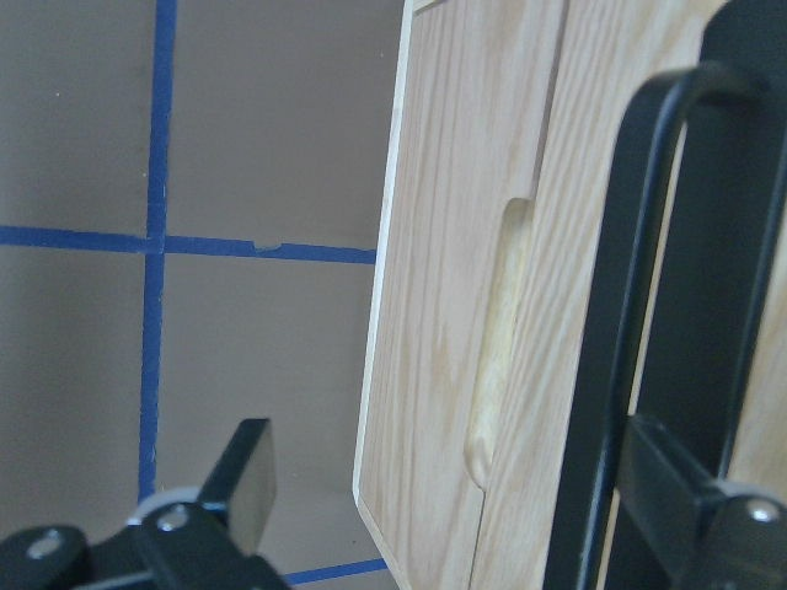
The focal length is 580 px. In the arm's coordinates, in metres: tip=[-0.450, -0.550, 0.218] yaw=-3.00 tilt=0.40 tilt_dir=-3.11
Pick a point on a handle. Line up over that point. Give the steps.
Handle: pixel (659, 107)
Going straight down, the gripper lands at: (292, 277)
Offset right in the picture ≈ 0.037 m
Offset up in the picture ≈ 0.085 m
Picture right, in the arm's axes = (cos(yaw), sin(yaw)) = (cos(-3.00), sin(-3.00)) = (-0.990, -0.141)
Picture up, in the arm's axes = (-sin(yaw), cos(yaw)) = (0.141, -0.990)
Move = offset right × picture right + offset up × picture up = 0.037 × (-0.990, -0.141) + 0.085 × (0.141, -0.990) = (-0.025, -0.089) m
Target = tip + move = (-0.450, -0.550) + (-0.025, -0.089) = (-0.475, -0.639) m
Length of the move = √((-0.025)² + (-0.089)²) = 0.092 m
Lined up before the move (within 0.02 m)? 0.092 ≥ 0.02, so no
